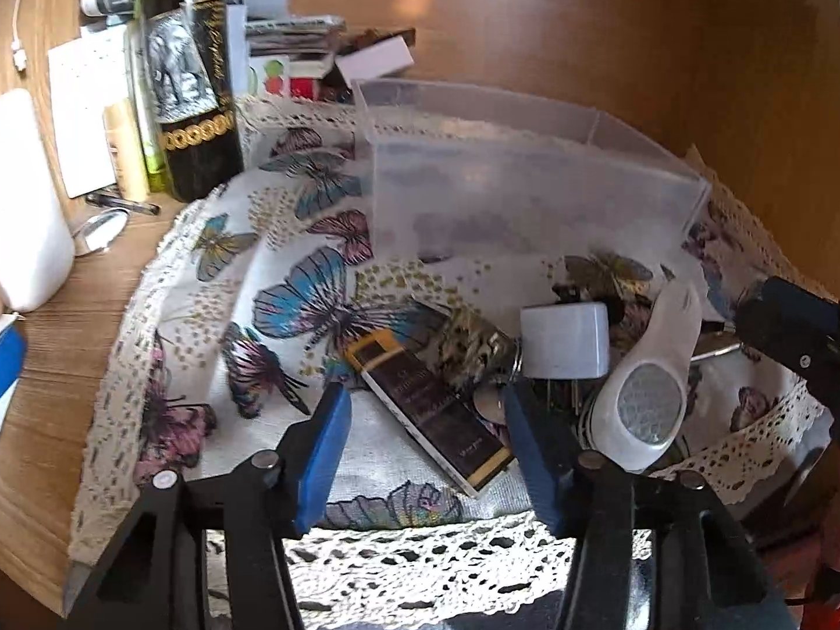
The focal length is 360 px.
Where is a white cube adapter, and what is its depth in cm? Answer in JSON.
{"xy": [565, 341], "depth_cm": 13.3}
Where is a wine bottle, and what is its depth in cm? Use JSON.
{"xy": [193, 69], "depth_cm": 17.1}
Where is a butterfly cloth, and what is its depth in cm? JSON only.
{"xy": [289, 296], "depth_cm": 17.1}
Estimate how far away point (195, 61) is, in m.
0.168
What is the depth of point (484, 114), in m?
0.320
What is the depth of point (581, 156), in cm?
16.9
